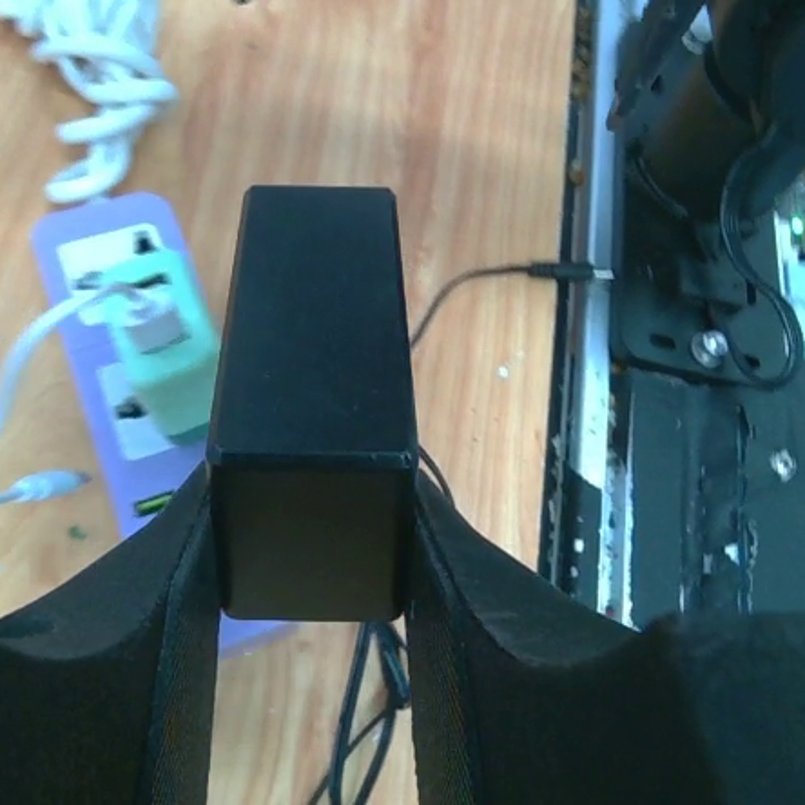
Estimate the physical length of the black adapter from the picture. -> 7.9 cm
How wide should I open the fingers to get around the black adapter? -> 2.9 cm
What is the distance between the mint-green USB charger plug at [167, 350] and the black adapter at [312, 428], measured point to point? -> 10.0 cm
